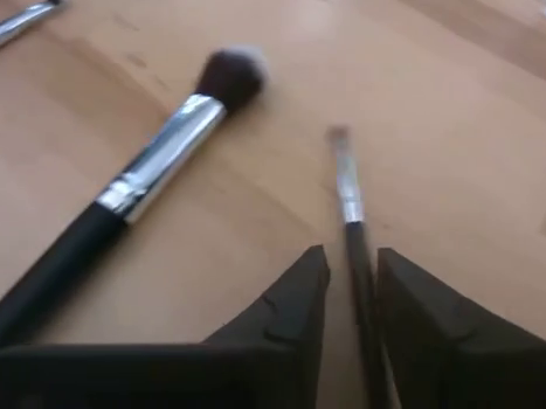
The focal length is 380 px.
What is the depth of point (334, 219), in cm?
10.4
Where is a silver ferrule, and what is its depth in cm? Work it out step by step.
Pixel: (126, 196)
Endpoints: (114, 212), (211, 98)
Apparent span = √((211 - 114)² + (212 - 98)²) = 150 px
Actual span ≈ 4.1 cm
Distance from the camera = focal length × actual span / apparent span = 380 × 4.1 / 150 = 10.4 cm
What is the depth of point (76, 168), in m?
0.105
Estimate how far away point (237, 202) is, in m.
0.103
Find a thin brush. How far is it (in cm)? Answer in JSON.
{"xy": [347, 186], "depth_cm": 10.8}
